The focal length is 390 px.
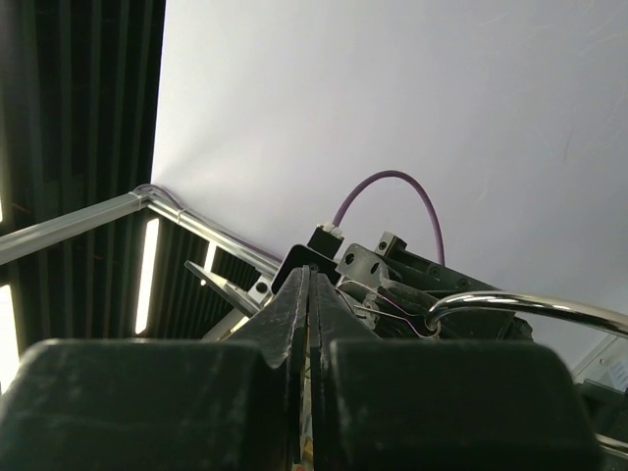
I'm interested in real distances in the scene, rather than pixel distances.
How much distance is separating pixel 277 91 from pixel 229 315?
4100 mm

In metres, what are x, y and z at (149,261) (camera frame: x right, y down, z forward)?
(-1.230, 0.196, 2.839)

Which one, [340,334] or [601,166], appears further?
[601,166]

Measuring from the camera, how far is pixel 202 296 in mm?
3969

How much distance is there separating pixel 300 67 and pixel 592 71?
402mm

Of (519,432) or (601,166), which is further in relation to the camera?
(601,166)

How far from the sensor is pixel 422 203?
0.64 m

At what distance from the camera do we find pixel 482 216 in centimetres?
60.5

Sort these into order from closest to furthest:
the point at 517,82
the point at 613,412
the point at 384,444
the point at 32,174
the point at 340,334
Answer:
1. the point at 384,444
2. the point at 340,334
3. the point at 613,412
4. the point at 517,82
5. the point at 32,174

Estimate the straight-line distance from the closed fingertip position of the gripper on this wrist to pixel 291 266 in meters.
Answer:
0.12

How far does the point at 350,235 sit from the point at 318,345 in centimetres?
64.5

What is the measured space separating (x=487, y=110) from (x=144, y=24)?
2010mm

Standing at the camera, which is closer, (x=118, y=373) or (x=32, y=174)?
(x=118, y=373)

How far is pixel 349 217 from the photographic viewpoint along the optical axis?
2.308 ft

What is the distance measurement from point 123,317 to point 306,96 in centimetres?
287.7

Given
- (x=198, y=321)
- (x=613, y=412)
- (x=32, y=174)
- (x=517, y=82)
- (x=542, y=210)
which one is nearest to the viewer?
(x=613, y=412)

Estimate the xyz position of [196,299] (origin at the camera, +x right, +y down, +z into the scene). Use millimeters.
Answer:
(-1203, 655, 3887)

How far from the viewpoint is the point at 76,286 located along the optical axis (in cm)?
253.8

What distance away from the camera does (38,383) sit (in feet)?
0.10

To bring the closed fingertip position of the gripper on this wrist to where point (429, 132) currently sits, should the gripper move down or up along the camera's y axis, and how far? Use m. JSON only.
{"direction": "up", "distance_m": 0.173}

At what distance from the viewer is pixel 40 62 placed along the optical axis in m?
1.60

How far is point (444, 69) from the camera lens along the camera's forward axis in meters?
0.54

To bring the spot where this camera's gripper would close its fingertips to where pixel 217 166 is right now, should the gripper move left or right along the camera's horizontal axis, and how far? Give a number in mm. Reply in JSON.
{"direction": "left", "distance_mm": 193}

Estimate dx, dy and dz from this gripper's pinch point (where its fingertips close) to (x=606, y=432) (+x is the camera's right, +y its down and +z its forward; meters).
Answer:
(0.245, 0.146, 0.168)

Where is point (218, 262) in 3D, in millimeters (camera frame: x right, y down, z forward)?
(-1008, 284, 3989)

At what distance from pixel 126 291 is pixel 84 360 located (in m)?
3.20

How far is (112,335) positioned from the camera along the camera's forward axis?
9.645 ft
